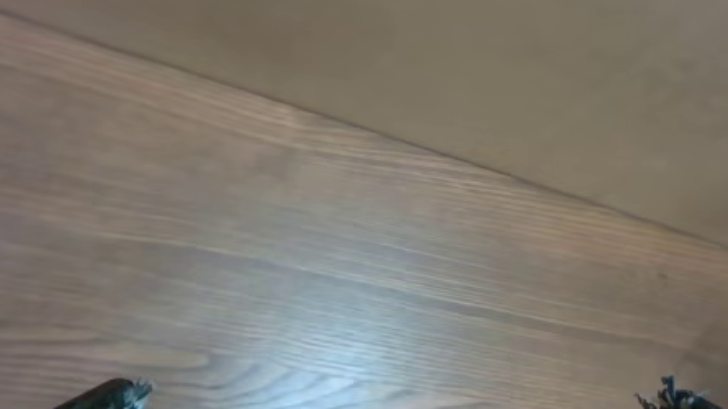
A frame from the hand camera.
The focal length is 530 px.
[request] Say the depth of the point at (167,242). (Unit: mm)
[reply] Around 474 millimetres.
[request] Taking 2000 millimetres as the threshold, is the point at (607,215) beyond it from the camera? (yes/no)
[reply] no
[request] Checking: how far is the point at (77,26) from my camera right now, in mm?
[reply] I'd estimate 502 millimetres.
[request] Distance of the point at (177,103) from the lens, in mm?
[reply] It's 522 millimetres away.
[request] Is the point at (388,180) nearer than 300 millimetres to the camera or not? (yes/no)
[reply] no
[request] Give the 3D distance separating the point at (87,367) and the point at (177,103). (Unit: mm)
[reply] I get 245 millimetres.
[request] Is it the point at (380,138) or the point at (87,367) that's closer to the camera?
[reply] The point at (87,367) is in front.
